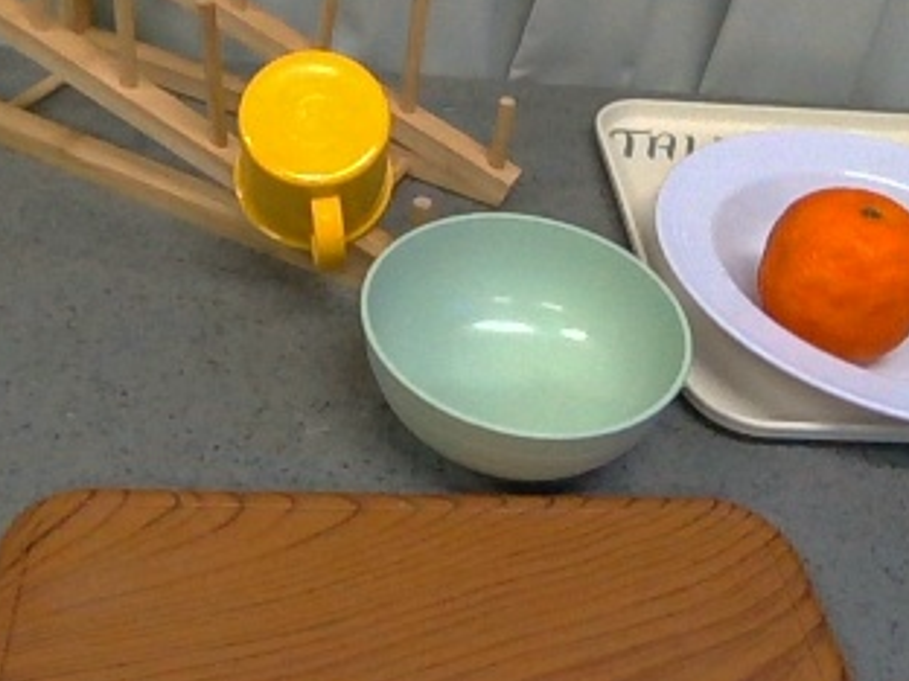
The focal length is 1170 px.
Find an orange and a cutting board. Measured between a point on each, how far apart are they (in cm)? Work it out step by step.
Orange: pixel (846, 266), depth ≈ 51.5 cm
Cutting board: pixel (211, 673), depth ≈ 38.8 cm
Difference across the image ≈ 29.8 cm
Depth difference = 51.5 - 38.8 = 12.7 cm
Straight-line distance = √(difference across the image² + depth difference²) = √(29.8² + 12.7²) = 32.4 cm
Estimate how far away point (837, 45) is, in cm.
73.9
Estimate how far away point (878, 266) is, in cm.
51.2
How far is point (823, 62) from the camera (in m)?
0.747
